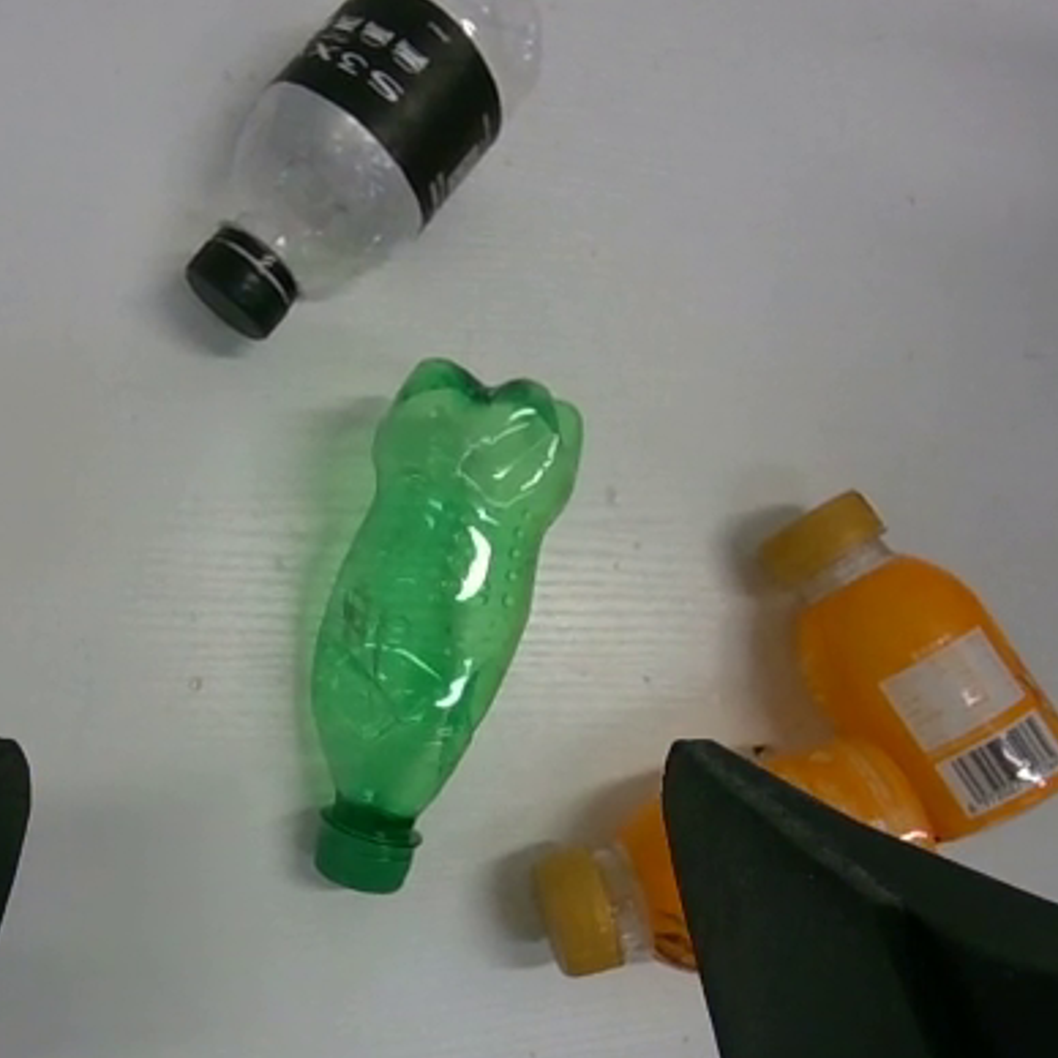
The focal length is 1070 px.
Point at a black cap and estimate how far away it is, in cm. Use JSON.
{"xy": [241, 276], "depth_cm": 30.7}
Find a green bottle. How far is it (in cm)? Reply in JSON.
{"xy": [475, 464], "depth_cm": 29.3}
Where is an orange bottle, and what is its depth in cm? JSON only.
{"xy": [609, 903], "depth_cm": 32.1}
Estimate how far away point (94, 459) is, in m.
0.33
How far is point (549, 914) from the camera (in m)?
0.33
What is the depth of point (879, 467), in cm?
40.3
